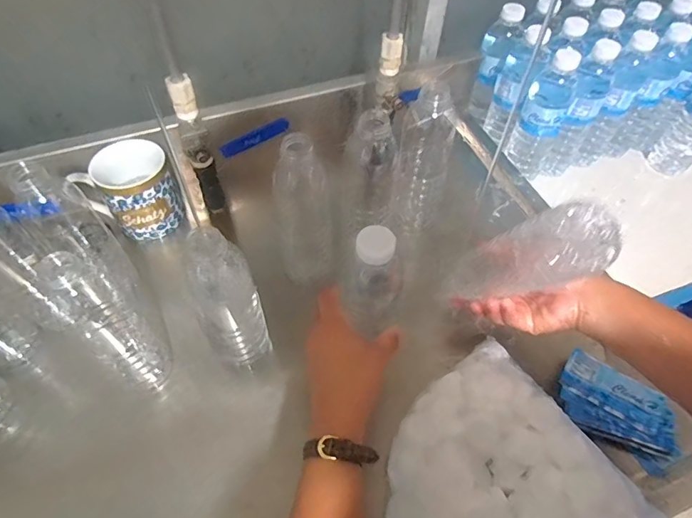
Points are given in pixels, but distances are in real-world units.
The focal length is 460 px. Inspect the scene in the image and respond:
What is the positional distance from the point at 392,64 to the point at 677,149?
1.692ft

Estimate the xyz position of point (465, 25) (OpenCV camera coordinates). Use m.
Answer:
(0.172, -0.338, 0.670)

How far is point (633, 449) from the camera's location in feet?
1.52

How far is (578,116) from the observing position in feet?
2.13

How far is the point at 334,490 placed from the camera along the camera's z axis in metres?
0.33

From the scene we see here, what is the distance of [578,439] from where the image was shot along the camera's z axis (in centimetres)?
41.6

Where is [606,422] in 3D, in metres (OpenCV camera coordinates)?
(0.268, 0.169, 0.472)

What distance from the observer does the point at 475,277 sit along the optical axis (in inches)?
20.79

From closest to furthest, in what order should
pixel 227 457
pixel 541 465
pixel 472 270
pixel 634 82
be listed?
pixel 541 465, pixel 227 457, pixel 472 270, pixel 634 82

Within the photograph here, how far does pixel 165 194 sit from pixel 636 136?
2.482 ft

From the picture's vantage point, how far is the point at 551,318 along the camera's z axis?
45.7cm

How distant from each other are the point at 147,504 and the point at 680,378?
20.04 inches

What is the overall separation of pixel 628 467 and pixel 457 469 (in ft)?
0.63

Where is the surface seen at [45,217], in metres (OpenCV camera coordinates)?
(-0.279, -0.039, 0.418)

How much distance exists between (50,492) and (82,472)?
3.2cm

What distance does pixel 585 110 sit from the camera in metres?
0.65

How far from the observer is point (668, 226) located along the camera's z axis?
0.75 metres

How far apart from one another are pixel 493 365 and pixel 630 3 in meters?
0.61

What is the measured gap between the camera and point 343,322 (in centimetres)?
41.7

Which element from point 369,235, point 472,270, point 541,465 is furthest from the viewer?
point 472,270

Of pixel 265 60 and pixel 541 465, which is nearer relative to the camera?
pixel 541 465

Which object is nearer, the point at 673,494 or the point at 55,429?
the point at 673,494

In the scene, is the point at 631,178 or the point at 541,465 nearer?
the point at 541,465
